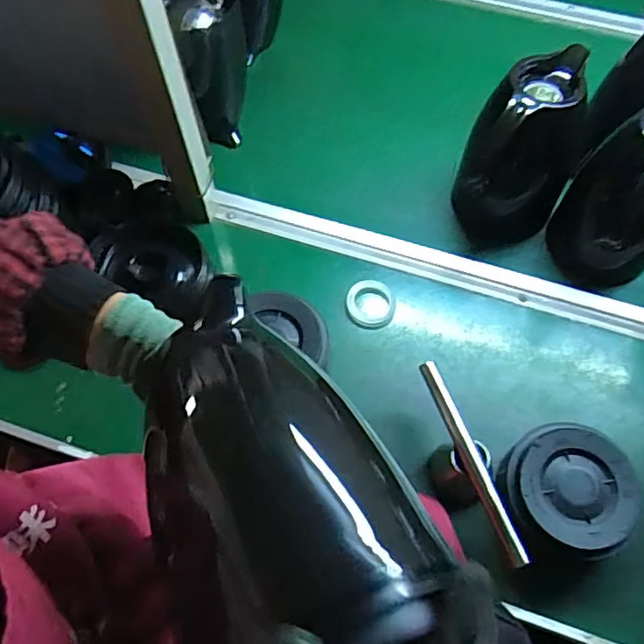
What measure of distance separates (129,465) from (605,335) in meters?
0.529

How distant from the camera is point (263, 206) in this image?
734mm

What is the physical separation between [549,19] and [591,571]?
29.22 inches

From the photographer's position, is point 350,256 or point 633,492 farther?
point 350,256

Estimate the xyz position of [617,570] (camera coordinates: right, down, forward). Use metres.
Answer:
(0.279, 0.235, 0.544)

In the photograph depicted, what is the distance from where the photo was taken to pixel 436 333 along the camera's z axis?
2.151ft

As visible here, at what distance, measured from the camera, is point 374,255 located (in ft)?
2.299

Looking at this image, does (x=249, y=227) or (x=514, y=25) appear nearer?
(x=249, y=227)

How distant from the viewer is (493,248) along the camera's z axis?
72.4cm

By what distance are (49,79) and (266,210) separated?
289 millimetres

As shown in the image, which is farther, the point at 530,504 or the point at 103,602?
the point at 530,504

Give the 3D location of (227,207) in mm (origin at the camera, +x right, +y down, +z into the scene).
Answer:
(-121, -146, 735)

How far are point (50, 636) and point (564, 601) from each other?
458 mm

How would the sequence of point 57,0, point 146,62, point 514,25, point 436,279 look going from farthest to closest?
point 514,25 → point 436,279 → point 146,62 → point 57,0

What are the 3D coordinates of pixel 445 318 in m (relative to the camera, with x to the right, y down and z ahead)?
(0.142, -0.004, 0.661)

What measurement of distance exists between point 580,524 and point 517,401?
147 millimetres

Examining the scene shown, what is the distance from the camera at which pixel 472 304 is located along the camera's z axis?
669 millimetres

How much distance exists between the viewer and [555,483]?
521mm

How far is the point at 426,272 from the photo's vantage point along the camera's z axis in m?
0.690

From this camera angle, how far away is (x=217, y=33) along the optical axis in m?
0.673

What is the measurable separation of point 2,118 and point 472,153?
22.72 inches

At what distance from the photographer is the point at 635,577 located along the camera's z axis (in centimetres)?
54.1

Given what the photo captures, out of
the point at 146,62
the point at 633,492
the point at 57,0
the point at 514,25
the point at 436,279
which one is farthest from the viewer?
the point at 514,25
